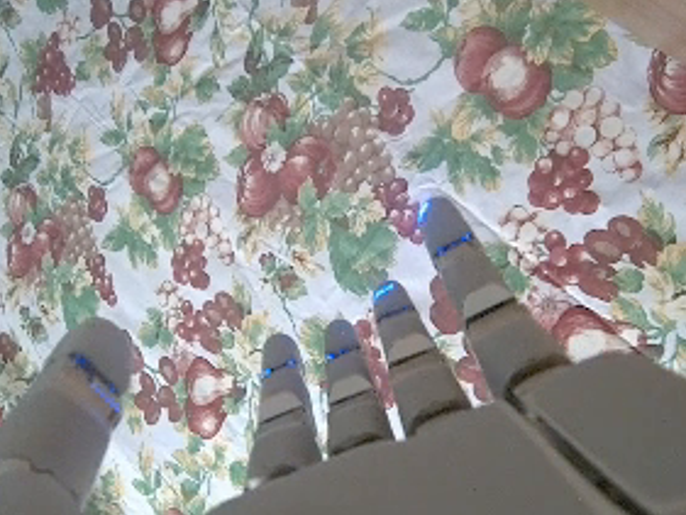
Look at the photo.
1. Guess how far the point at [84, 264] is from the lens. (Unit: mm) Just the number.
739
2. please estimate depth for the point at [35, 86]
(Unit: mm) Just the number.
793
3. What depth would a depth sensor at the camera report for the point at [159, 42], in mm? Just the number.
701
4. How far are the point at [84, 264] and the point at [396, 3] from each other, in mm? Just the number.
500
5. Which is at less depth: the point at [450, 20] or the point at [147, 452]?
point at [450, 20]
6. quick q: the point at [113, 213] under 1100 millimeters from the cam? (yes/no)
Yes
